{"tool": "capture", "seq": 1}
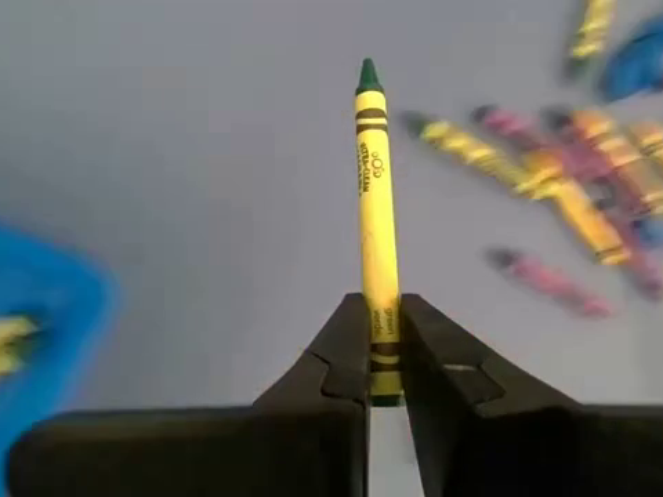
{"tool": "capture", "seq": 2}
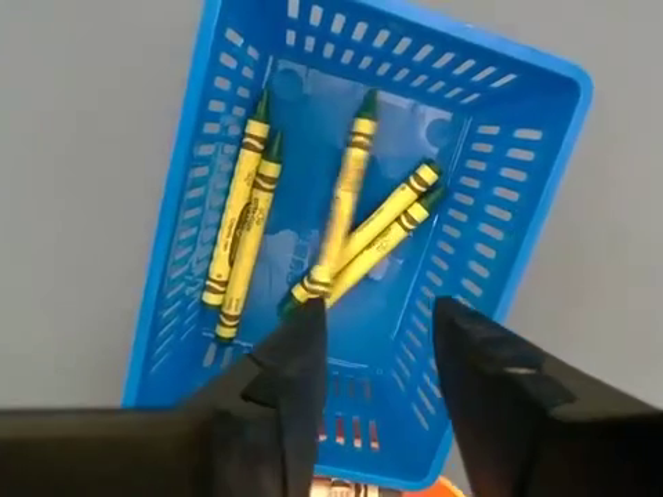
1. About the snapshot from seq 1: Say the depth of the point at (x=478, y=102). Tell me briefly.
8 inches.
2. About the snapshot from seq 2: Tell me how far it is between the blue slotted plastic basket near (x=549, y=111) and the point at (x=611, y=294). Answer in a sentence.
My estimate is 5 inches.
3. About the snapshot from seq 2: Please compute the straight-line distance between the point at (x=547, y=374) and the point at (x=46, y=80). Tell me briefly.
Roughly 8 inches.
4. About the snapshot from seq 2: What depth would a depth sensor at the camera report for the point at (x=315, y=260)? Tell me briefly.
8 inches, roughly.
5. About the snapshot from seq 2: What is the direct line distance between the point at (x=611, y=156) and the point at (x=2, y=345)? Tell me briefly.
Close to 11 inches.
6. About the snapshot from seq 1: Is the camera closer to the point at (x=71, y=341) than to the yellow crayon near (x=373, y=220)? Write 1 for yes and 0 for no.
0
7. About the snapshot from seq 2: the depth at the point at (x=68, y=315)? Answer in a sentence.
The camera is 8 inches from the point at (x=68, y=315).
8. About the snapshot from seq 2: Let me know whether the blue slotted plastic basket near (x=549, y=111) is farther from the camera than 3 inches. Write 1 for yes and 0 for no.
1
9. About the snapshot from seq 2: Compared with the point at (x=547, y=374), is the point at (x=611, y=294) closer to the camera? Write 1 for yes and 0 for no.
0
